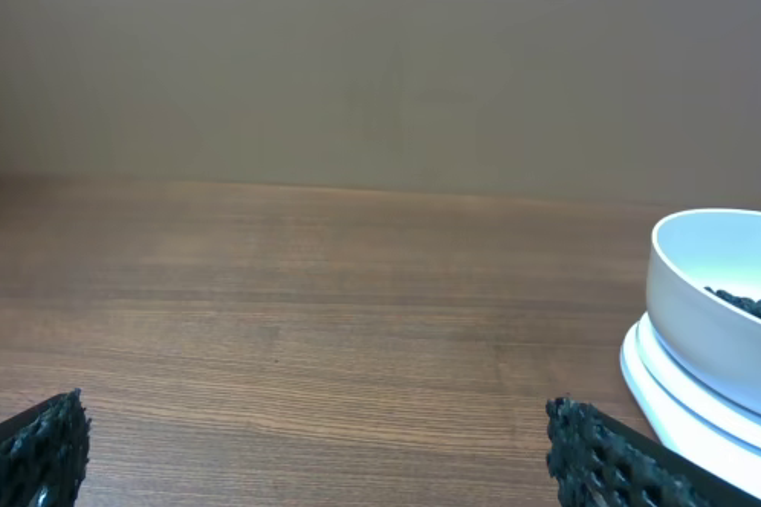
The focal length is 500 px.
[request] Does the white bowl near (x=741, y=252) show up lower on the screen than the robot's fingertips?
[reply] No.
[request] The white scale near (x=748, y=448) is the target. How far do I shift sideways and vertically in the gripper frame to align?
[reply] Right by 22.6 cm / down by 14.1 cm.
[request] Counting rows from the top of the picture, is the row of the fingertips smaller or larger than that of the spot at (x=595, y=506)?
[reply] Smaller.
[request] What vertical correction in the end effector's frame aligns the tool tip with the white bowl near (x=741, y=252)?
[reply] Down by 8.3 cm.
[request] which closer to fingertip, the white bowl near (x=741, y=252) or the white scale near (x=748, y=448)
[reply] The white scale.
